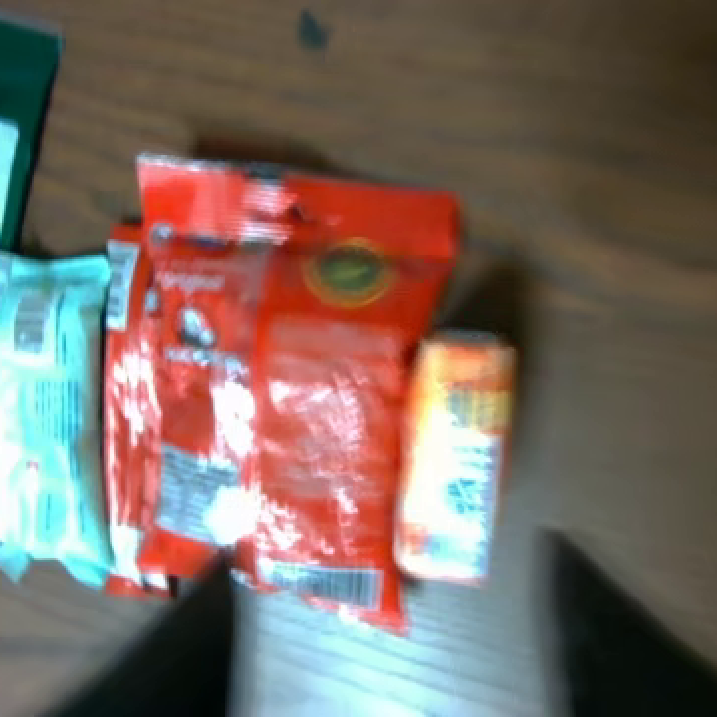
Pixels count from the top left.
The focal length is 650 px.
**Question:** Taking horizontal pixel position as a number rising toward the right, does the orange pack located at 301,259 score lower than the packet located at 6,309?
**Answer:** no

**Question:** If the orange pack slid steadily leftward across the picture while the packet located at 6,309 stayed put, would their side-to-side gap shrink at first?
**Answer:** yes

